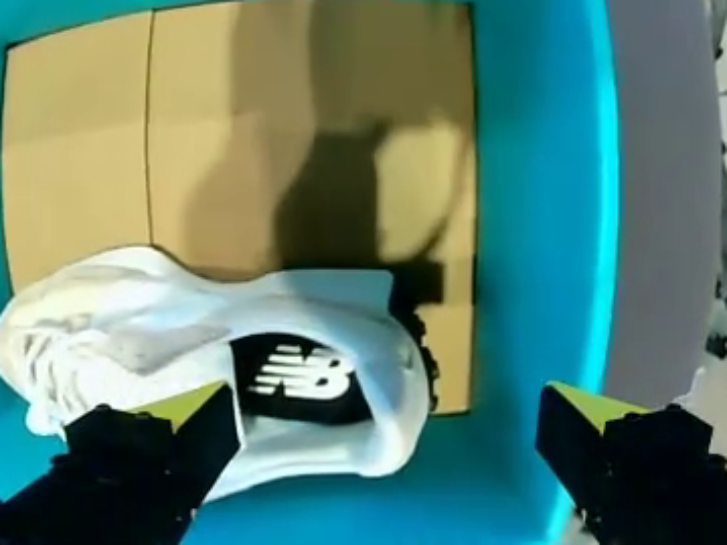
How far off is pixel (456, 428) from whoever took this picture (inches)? approx. 10.7 in
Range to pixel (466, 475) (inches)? approx. 8.6 in
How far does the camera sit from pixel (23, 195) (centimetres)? approx. 24.5 cm
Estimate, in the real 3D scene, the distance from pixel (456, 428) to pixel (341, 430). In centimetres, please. approx. 9.5 cm
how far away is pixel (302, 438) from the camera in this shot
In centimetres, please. approx. 21.0 cm
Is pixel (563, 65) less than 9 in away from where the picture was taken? yep
